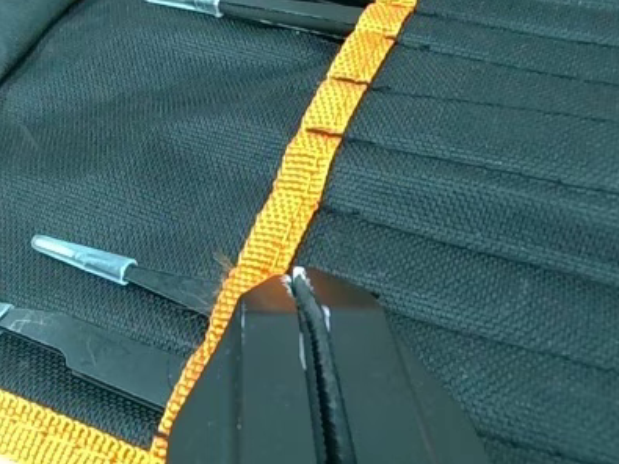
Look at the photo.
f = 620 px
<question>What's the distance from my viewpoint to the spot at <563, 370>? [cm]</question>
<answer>Its depth is about 9.4 centimeters.</answer>
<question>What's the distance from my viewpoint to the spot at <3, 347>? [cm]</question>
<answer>Its depth is about 10.2 centimeters.</answer>
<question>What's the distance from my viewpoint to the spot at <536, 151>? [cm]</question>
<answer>Its depth is about 11.5 centimeters.</answer>
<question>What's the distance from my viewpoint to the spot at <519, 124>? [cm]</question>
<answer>Its depth is about 12.0 centimeters.</answer>
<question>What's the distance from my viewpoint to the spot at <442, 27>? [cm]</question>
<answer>Its depth is about 13.8 centimeters.</answer>
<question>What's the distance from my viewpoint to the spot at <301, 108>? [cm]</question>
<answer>Its depth is about 12.7 centimeters.</answer>
